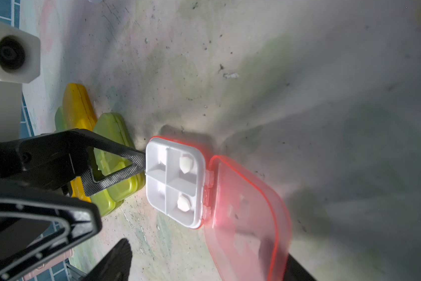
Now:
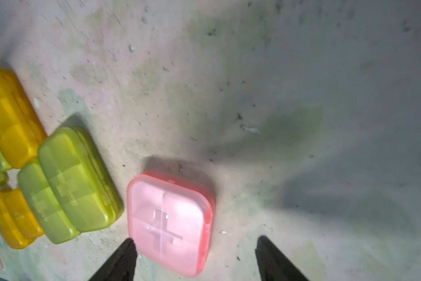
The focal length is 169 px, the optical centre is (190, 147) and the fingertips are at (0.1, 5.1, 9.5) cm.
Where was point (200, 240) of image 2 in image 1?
[198, 191]
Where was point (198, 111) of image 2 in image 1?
[191, 73]
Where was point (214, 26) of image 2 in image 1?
[196, 0]
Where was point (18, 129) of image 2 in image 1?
[82, 122]
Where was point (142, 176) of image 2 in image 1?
[153, 138]
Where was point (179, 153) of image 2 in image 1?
[180, 116]
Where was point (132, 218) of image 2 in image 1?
[146, 179]
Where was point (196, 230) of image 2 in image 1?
[195, 181]
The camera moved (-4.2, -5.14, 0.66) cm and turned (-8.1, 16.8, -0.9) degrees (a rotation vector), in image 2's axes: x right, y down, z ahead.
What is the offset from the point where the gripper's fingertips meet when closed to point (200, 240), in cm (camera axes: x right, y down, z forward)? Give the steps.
Same point in image 1: (198, 191)
Lens distortion: small
Without the rotation = (198, 191) rotated by (8.1, -16.8, 0.9) degrees = (147, 167)
Parallax in y = 167 - 240 = -73 px
Pixels from centre = 167 - 147 = 20 px
Depth = (focal length * move down - pixels from centre * move ahead) / parallax = (169 * (-5.14) - 20 * 0.66) / (-73) = (-868.66 - 13.2) / (-73) = -881.86 / (-73) = 12.1 cm
Right of the camera: about 0.7 cm
Down from the camera: about 6.2 cm
Offset = (right, down, depth) - fingertips = (0.7, 6.2, 12.1) - (0.1, 5.1, 9.5) = (0.6, 1.1, 2.6) cm
Between the fingers? no
